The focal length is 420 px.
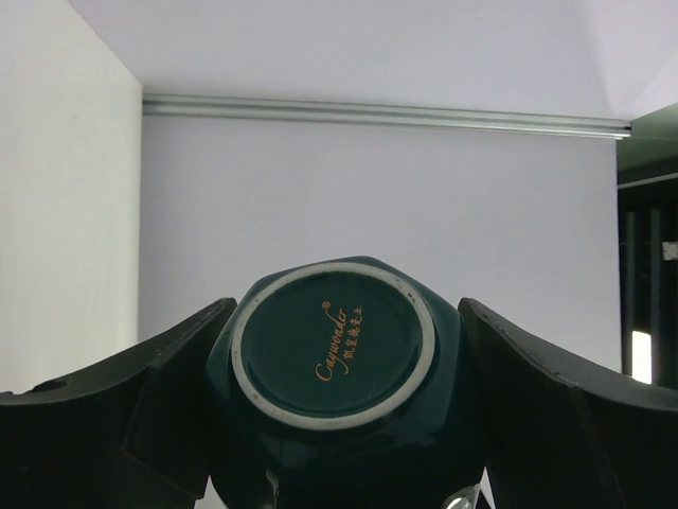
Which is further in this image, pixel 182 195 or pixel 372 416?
pixel 182 195

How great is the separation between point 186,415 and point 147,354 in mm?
20

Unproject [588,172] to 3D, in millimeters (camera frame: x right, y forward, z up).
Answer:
(503, 846, 170)

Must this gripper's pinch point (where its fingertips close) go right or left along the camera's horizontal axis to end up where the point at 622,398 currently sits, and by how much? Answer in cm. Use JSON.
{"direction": "right", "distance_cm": 4.1}

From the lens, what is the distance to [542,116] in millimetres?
809

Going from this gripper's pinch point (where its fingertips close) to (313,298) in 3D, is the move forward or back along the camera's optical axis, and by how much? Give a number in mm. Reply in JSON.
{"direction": "back", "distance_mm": 44}

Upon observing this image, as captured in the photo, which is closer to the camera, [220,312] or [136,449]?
[136,449]

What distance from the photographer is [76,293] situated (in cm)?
48.2

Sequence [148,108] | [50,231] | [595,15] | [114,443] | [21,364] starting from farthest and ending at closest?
[148,108] > [595,15] > [50,231] > [21,364] > [114,443]

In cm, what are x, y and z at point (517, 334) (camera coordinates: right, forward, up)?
(4.4, 10.4, -2.0)

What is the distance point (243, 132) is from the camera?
2.495ft

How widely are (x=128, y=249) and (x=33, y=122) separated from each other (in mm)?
266

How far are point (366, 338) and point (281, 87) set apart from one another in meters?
0.678

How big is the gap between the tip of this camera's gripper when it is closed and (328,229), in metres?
0.634

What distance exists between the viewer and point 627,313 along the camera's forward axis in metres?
2.183

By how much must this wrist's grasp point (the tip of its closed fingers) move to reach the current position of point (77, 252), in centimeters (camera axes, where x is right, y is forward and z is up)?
(-31.6, 33.5, 2.2)

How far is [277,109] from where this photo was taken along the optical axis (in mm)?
755

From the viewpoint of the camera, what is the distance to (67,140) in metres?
0.458

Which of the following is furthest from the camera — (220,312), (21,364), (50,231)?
(50,231)

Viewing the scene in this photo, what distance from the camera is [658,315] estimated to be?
6.674 feet

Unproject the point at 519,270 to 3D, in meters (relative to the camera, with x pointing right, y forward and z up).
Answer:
(0.350, 0.825, -0.032)

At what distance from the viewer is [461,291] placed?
31.89 inches

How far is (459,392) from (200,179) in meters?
0.737

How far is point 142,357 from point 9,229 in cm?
37.8

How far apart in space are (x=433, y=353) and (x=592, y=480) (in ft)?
0.117

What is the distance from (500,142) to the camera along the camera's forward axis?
0.823 m

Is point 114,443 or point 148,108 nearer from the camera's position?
point 114,443
